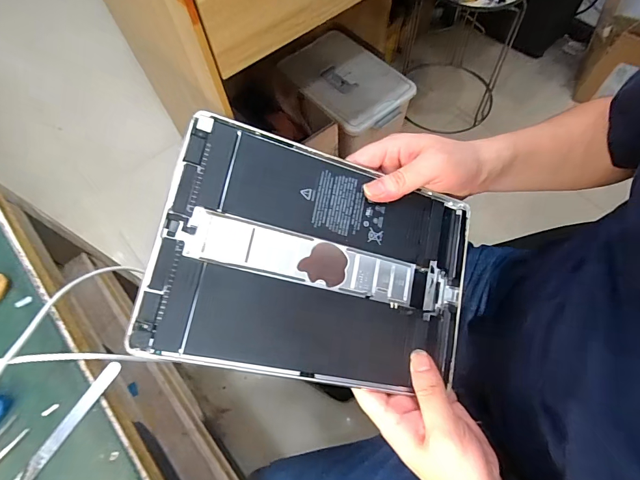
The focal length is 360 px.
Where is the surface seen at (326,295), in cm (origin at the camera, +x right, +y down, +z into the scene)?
(0.5, 4.3, 28.5)

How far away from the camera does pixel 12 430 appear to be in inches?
9.43

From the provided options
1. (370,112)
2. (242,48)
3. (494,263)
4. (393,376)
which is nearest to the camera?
(393,376)

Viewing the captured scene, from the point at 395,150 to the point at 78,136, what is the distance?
141.6 centimetres

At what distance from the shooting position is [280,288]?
27.3cm

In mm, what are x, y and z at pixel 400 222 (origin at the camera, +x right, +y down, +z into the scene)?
(70, -15, 315)

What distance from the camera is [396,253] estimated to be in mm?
308

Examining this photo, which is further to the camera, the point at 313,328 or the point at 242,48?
the point at 242,48

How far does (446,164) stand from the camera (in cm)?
28.5

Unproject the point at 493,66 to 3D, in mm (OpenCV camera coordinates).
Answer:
(636, -636, 1332)

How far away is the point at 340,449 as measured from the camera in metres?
0.502

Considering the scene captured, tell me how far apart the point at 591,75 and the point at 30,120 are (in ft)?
6.567

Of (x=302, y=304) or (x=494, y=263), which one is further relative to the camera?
(x=494, y=263)

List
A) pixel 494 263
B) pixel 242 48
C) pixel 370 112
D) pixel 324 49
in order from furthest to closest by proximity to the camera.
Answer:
pixel 324 49 → pixel 370 112 → pixel 242 48 → pixel 494 263

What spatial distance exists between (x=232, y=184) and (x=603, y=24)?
145.5cm

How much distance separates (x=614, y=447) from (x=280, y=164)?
321mm

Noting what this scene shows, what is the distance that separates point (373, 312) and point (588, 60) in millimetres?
1436

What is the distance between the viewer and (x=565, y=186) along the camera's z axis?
39.6cm

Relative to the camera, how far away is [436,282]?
1.040 ft

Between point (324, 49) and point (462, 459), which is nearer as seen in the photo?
point (462, 459)

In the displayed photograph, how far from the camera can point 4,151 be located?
52.66 inches

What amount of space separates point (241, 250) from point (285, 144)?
0.089 meters

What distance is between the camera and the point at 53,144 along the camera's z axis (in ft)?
4.308
